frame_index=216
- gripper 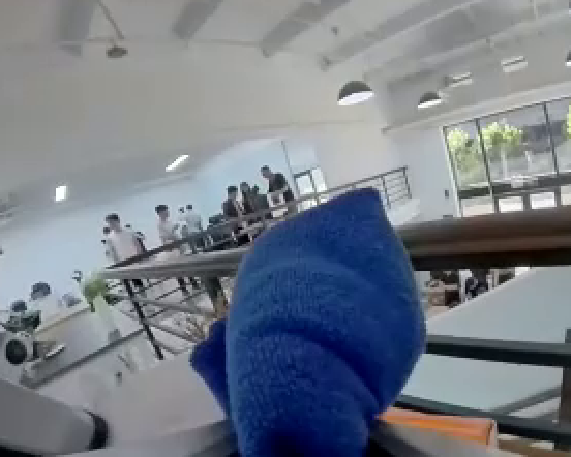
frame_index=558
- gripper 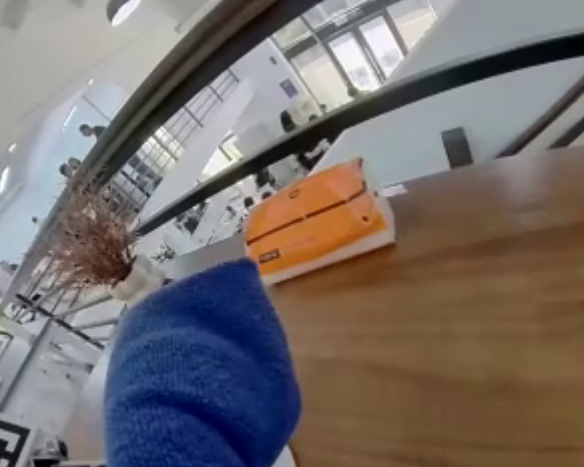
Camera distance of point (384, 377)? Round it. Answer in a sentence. In this image, the depth of point (384, 377) is roughly 23 cm.
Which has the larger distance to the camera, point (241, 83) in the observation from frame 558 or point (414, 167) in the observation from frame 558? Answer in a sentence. For point (241, 83) in the observation from frame 558 versus point (414, 167) in the observation from frame 558, the deeper object is point (241, 83) in the observation from frame 558.
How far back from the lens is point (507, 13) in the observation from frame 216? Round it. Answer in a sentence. The depth of point (507, 13) in the observation from frame 216 is 409 cm.
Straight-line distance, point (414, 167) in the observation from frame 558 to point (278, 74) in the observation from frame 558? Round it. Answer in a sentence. A string stretched from point (414, 167) in the observation from frame 558 to point (278, 74) in the observation from frame 558 would measure 639 cm.
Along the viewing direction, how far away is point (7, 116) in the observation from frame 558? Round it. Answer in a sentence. The camera's distance to point (7, 116) in the observation from frame 558 comes out to 306 cm.
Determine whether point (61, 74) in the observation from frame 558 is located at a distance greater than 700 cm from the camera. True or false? False
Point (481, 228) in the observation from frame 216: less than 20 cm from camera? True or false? False
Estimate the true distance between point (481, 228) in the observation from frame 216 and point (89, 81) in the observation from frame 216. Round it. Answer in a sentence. The distance from point (481, 228) in the observation from frame 216 to point (89, 81) in the observation from frame 216 is 448 cm.
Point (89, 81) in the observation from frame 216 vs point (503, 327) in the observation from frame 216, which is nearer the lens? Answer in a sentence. Checking point (89, 81) in the observation from frame 216 against point (503, 327) in the observation from frame 216, the one with less depth is point (503, 327) in the observation from frame 216.
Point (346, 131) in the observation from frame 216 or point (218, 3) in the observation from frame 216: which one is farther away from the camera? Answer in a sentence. When point (346, 131) in the observation from frame 216 and point (218, 3) in the observation from frame 216 are compared by camera distance, the farther is point (346, 131) in the observation from frame 216.
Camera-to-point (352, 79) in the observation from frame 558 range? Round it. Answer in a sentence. The depth of point (352, 79) in the observation from frame 558 is 725 cm.
